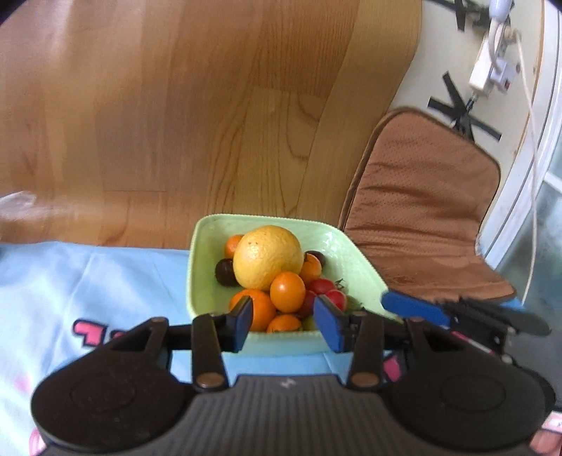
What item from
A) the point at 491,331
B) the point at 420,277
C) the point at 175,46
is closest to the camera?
the point at 491,331

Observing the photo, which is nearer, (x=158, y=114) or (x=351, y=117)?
(x=158, y=114)

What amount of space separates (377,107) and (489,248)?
463mm

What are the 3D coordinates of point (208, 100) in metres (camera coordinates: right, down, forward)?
(-0.083, -0.148, 0.238)

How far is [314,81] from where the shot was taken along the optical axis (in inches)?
9.69

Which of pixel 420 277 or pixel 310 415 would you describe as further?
pixel 420 277

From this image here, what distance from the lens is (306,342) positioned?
0.172m

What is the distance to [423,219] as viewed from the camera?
400 millimetres

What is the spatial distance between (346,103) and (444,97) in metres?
0.178

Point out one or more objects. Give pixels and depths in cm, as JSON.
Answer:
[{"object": "pale green bowl", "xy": [205, 245], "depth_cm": 25.4}, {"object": "brown padded cushion", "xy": [421, 210], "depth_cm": 38.9}, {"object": "big yellow citrus", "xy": [267, 261], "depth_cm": 20.9}, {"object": "wooden board", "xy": [175, 122], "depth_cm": 24.5}]

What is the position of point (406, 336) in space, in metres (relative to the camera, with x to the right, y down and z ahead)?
(0.045, 0.036, 0.087)

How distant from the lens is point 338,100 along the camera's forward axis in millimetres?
269

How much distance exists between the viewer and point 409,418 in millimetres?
40

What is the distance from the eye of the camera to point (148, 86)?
0.209 metres

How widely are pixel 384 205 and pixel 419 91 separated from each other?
0.583ft

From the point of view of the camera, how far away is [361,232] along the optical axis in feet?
1.226

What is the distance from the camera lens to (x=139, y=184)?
280 millimetres

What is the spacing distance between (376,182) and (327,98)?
13.6 centimetres
